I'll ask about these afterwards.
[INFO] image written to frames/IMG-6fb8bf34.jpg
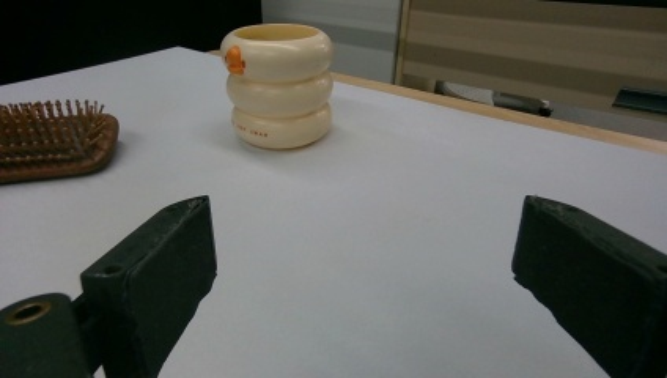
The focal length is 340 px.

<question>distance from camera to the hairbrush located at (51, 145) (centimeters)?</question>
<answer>28.6cm</answer>
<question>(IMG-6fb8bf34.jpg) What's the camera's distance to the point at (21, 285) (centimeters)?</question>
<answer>19.8cm</answer>
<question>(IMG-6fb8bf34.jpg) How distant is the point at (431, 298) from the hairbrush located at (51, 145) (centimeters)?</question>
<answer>32.3cm</answer>
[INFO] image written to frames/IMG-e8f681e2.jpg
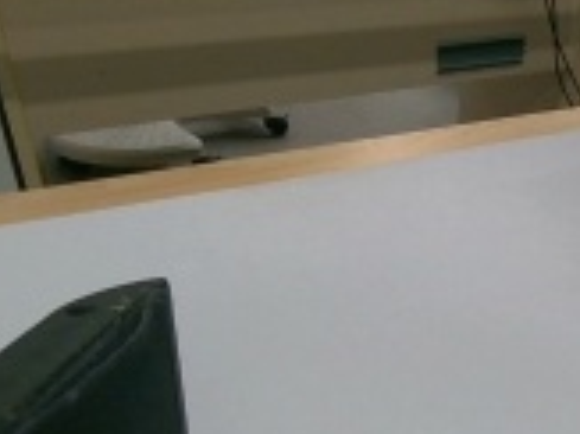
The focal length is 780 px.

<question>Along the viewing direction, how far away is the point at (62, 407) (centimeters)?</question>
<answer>7.0cm</answer>
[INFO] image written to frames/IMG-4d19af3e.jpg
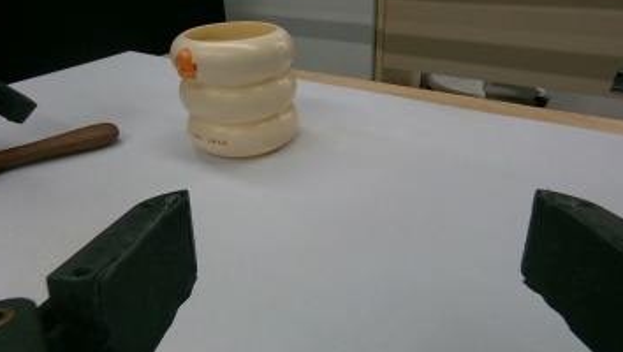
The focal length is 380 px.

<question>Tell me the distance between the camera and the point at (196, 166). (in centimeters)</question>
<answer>33.4cm</answer>
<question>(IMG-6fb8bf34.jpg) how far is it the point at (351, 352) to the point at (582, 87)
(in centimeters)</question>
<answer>141.8cm</answer>
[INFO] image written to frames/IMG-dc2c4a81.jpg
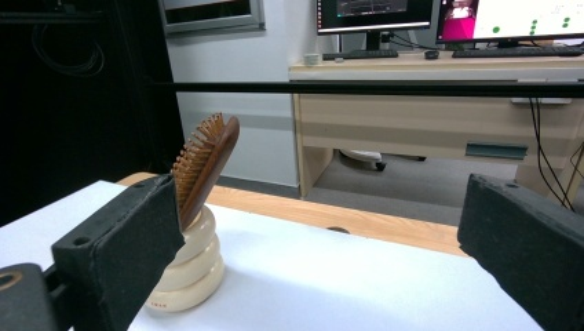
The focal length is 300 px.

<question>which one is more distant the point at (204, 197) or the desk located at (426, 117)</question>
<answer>the desk located at (426, 117)</answer>
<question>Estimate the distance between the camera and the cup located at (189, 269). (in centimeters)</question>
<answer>32.3cm</answer>
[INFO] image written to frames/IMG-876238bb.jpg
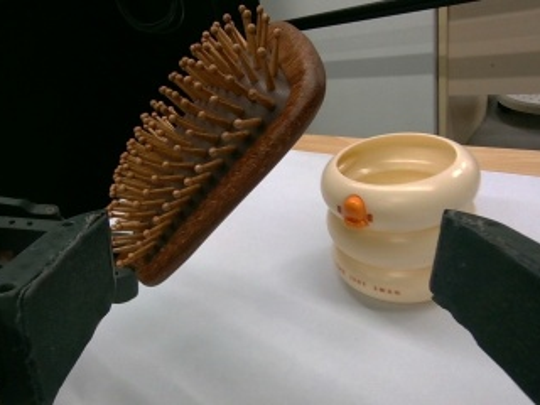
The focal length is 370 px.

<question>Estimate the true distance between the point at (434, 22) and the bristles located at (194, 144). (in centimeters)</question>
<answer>138.5cm</answer>
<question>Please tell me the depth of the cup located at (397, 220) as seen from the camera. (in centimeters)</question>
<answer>23.3cm</answer>
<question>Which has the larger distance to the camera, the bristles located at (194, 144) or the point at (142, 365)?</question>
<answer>the point at (142, 365)</answer>
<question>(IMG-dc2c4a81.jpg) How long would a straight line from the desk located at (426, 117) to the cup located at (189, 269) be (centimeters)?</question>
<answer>126.1cm</answer>
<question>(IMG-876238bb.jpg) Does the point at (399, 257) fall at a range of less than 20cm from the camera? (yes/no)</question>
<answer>no</answer>
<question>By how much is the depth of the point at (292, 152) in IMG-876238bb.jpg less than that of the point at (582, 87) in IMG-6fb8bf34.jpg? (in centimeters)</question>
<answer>64.0cm</answer>
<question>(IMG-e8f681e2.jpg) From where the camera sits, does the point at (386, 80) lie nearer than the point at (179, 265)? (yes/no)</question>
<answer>no</answer>
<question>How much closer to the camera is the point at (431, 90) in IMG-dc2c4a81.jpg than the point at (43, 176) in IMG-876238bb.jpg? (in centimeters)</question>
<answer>23.5cm</answer>
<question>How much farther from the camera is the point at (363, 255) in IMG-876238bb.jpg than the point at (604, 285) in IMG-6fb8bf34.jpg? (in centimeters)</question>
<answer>19.1cm</answer>
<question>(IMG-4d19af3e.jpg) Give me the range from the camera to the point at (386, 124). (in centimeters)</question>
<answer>39.1cm</answer>
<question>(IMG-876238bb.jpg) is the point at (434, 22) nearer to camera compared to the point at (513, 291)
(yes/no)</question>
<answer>no</answer>
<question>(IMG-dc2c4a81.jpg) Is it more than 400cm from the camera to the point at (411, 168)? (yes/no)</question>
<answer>no</answer>
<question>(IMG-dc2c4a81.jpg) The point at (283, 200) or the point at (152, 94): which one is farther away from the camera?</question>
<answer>the point at (152, 94)</answer>
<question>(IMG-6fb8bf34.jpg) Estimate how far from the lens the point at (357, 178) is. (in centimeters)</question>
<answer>29.5cm</answer>
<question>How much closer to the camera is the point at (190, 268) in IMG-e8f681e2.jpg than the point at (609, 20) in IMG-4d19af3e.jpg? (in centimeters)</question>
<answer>73.2cm</answer>
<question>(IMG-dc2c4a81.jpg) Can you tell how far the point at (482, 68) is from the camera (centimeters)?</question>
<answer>110.6cm</answer>
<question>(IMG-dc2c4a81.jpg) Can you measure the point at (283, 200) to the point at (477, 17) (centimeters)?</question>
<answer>135.6cm</answer>
